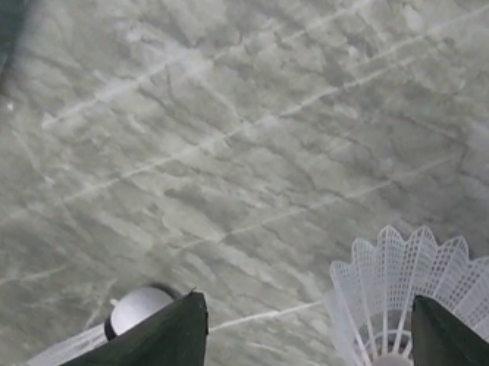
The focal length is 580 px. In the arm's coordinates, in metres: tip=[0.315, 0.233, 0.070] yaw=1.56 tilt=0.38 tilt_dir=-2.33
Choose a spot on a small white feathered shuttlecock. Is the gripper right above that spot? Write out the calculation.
Small white feathered shuttlecock: at (378, 285)
Where the gripper would land: (357, 200)
Offset right in the picture: about 0.009 m
Offset up in the picture: about -0.029 m
Picture right, in the arm's axes = (cos(yaw), sin(yaw)) = (cos(1.56), sin(1.56)) = (0.011, 1.000)
Picture up, in the arm's axes = (-sin(yaw), cos(yaw)) = (-1.000, 0.011)
Move = offset right * picture right + offset up * picture up = 0.009 * (0.011, 1.000) + (-0.029) * (-1.000, 0.011) = (0.029, 0.009) m
Goal = tip + move = (0.315, 0.233) + (0.029, 0.009) = (0.344, 0.242) m
Distance to move = sqrt(0.029^2 + 0.009^2) = 0.030 m
Lined up (within 0.02 m)? 0.030 >= 0.02, so no
